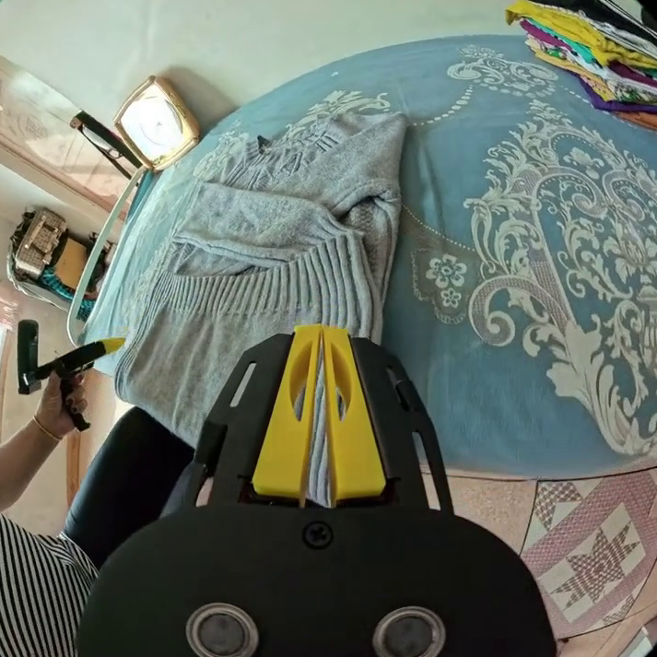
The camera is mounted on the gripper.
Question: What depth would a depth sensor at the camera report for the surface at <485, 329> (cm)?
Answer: 19.4

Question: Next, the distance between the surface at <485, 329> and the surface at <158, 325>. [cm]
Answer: 44.8

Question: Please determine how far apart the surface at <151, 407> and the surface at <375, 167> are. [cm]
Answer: 45.0

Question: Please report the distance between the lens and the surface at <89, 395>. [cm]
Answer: 196.0

